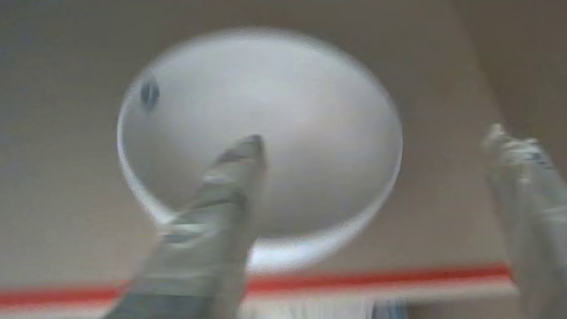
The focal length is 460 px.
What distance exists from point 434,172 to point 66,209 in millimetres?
201

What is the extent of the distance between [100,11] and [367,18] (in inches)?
7.82

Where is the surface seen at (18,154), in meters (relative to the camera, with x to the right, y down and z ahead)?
(-0.139, -0.003, 0.261)

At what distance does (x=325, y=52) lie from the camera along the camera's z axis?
249 millimetres

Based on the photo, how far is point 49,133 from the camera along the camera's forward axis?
272 mm

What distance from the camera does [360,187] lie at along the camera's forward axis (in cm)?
21.2

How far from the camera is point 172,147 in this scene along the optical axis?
0.222 meters

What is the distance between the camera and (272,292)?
213mm

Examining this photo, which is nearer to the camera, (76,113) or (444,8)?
(76,113)

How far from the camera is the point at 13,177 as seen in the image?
25.1cm

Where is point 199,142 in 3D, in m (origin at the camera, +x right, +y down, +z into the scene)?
(-0.042, -0.008, 0.242)

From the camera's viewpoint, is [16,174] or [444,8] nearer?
[16,174]

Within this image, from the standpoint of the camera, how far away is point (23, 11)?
341 mm

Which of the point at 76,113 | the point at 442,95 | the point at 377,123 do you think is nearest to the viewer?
the point at 377,123

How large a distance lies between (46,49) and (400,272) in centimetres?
26.3

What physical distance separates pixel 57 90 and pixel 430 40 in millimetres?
264

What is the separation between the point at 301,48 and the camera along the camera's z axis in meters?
0.251

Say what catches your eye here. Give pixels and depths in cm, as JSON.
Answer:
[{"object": "dish", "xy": [311, 129], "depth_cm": 25.9}]
